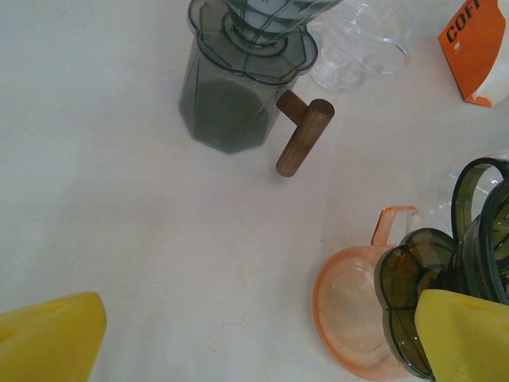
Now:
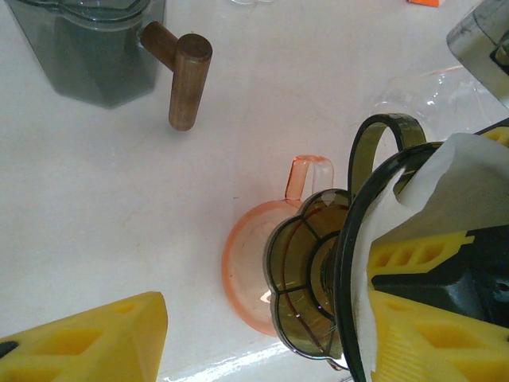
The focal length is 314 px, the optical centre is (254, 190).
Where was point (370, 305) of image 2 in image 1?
on the gripper
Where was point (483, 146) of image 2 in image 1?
moved
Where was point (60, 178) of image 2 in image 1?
[186, 202]
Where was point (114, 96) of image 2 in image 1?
[236, 144]
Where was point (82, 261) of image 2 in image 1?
[193, 274]
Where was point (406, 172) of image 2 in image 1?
moved
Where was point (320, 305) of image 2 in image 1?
hidden
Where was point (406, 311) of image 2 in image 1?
on the gripper
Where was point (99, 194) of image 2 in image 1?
[213, 220]
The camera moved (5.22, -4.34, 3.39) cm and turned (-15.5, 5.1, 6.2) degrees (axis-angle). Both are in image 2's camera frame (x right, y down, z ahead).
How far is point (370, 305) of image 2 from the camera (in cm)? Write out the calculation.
Match in image 1: it moves with the camera, so can't triangulate
Estimated depth ≈ 8.1 cm
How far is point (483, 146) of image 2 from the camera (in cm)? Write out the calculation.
Match in image 1: it moved, so can't triangulate
Estimated depth ≈ 9.7 cm
